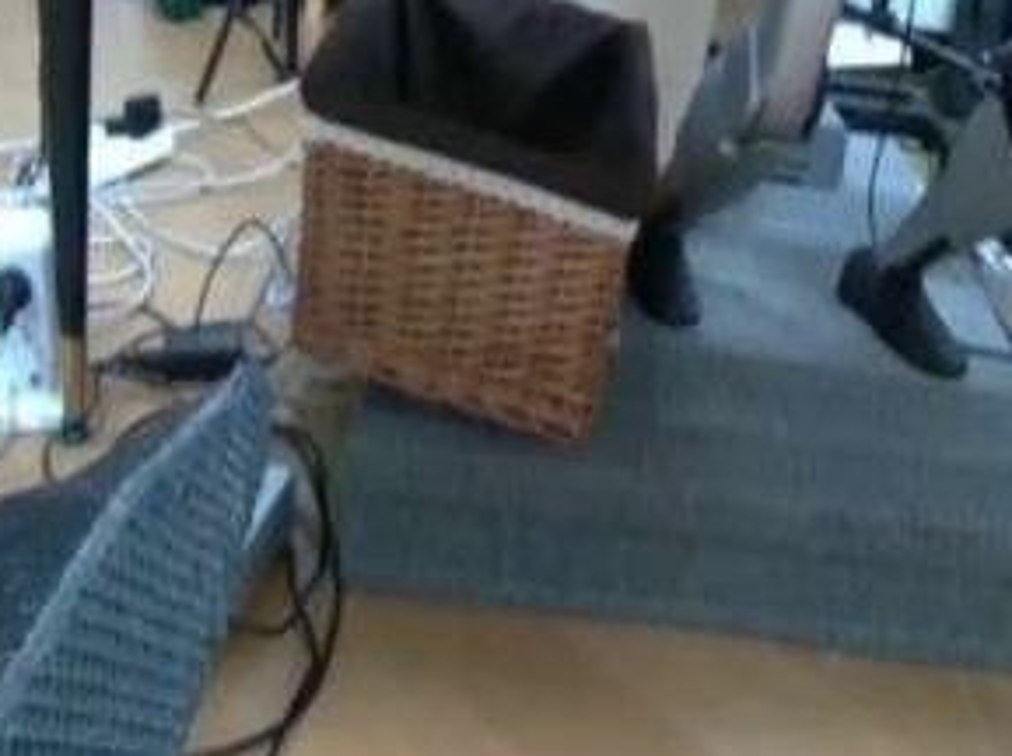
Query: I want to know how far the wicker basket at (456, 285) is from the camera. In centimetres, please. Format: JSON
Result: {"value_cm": 103.7}
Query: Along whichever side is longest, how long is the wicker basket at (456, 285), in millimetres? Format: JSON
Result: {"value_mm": 282}
